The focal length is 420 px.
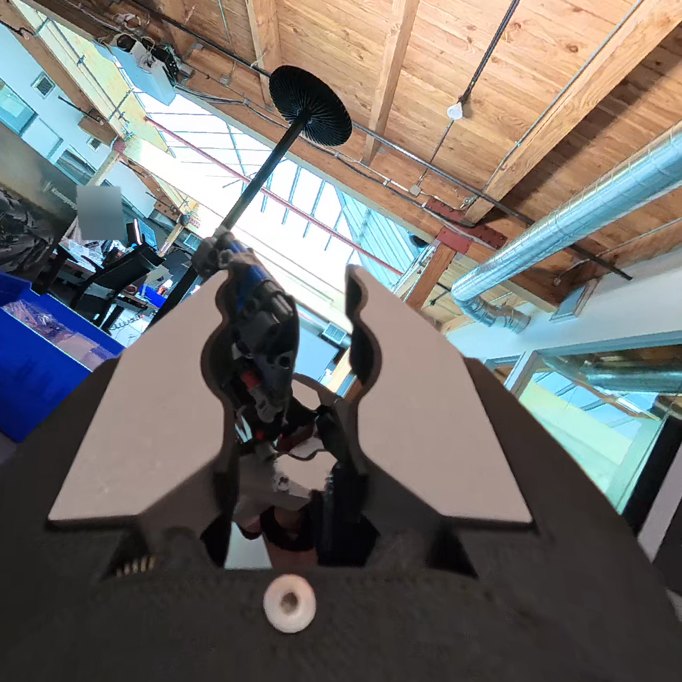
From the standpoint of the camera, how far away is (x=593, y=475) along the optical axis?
4.267 m

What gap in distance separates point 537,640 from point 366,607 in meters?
0.019

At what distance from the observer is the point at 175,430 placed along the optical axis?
0.073 metres

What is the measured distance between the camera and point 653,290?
323.6 centimetres

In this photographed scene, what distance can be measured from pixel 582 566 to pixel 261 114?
16.919 feet

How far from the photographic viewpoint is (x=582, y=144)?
10.484 ft

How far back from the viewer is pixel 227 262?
0.153 m

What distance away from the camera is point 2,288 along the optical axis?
1.751ft

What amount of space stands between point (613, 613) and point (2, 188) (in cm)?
64.7

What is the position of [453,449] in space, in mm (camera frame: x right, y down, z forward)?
(18, 18, 76)

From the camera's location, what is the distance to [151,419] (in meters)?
0.075

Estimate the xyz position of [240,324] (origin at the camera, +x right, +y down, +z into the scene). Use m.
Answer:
(-0.040, -0.006, 0.158)

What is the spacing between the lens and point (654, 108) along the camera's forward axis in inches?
106.07

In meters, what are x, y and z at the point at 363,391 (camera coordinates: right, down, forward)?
(0.004, 0.010, 0.089)

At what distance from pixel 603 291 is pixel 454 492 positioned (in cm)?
442.6

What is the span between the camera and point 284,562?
0.282 meters

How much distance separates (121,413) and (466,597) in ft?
0.204

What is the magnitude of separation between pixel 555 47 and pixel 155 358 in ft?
11.127
